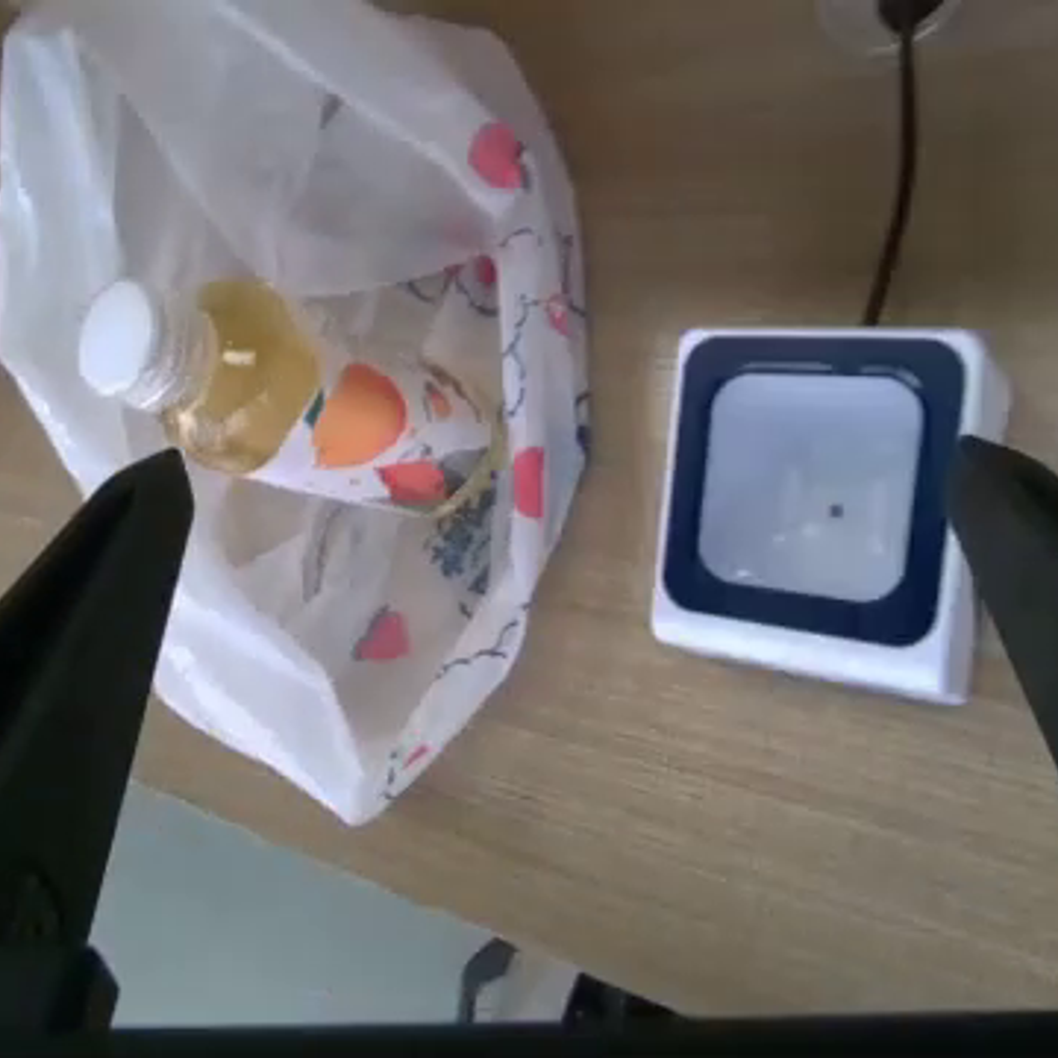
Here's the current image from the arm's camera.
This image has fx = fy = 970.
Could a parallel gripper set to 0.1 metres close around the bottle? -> yes
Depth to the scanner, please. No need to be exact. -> about 0.29 metres
